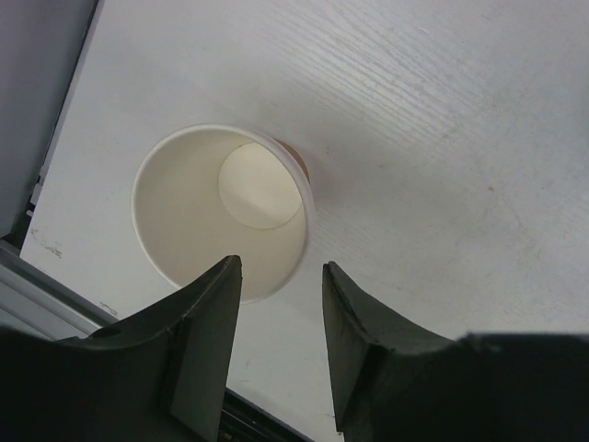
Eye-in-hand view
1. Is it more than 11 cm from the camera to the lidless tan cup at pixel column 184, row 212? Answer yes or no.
Yes.
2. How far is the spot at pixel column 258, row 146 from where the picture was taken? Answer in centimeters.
About 24.7 cm.
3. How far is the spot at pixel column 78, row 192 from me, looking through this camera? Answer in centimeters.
About 29.8 cm.
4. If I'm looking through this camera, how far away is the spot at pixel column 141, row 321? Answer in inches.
About 3.2 in.
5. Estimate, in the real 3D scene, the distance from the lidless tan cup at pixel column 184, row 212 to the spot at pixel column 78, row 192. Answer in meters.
About 0.148 m.
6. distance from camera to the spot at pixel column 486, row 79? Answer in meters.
About 0.225 m.
